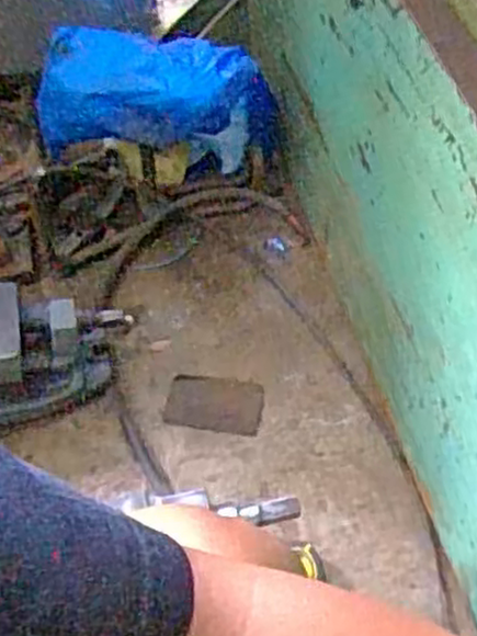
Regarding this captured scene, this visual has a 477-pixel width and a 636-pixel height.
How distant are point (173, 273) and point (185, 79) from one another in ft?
0.928

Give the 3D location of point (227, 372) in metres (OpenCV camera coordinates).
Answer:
(-0.014, 0.071, 1.046)

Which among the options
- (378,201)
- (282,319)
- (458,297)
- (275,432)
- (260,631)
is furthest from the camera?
(282,319)

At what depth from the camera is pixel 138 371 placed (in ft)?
3.434

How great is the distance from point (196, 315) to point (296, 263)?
0.170m

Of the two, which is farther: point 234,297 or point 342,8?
point 234,297

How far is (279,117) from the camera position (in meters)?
1.126

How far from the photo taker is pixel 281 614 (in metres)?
0.308

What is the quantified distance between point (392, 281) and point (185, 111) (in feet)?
1.239

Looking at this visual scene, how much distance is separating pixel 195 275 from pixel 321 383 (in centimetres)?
25.2

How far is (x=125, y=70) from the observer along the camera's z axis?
102.5cm

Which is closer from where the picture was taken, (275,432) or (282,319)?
(275,432)

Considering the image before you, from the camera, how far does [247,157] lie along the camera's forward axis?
1177 mm

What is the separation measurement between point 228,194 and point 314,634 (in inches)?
37.14

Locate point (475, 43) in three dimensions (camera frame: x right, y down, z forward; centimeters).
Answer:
(19.9, -23.1, 64.4)

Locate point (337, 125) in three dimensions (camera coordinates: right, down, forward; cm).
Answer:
(11.7, -23.0, 92.8)

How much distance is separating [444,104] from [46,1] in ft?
2.664

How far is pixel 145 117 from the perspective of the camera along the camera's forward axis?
106.2 centimetres

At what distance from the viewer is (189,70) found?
0.988 meters

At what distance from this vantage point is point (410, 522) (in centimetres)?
92.8

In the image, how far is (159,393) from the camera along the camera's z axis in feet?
3.372

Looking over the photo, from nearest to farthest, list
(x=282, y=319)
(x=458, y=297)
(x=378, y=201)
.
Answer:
(x=458, y=297), (x=378, y=201), (x=282, y=319)

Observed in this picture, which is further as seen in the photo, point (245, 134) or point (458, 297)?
point (245, 134)
